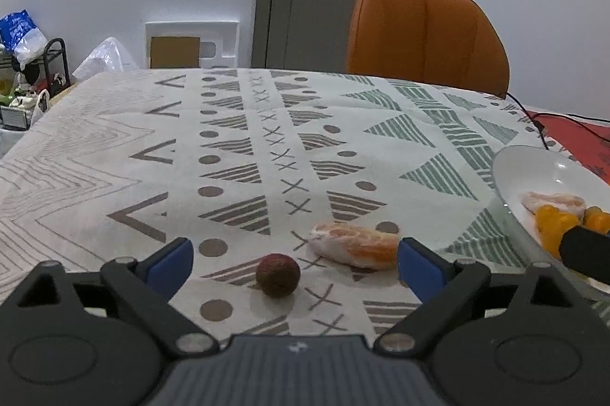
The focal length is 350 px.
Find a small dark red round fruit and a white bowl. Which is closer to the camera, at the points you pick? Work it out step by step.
Small dark red round fruit: pixel (278, 271), depth ~ 18.4 cm
White bowl: pixel (521, 169), depth ~ 29.8 cm
Compare the depths: 18.4 < 29.8
Closer to the camera: small dark red round fruit
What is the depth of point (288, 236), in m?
0.234
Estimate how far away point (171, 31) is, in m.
1.483
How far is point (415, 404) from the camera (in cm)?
4.2
